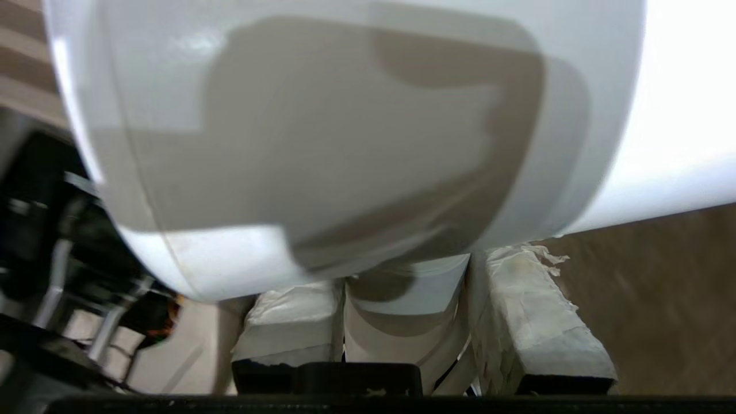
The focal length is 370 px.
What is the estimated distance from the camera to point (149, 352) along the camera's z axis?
65.4 centimetres

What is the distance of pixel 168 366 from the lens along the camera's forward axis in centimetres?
66.0

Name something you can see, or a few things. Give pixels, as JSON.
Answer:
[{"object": "hair dryer", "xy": [345, 144]}]
